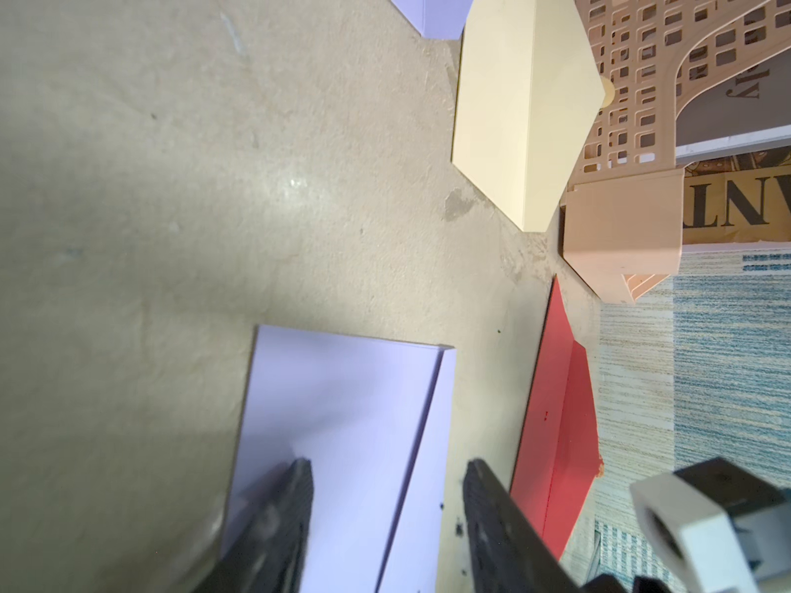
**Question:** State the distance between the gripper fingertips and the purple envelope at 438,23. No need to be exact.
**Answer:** 17 centimeters, roughly.

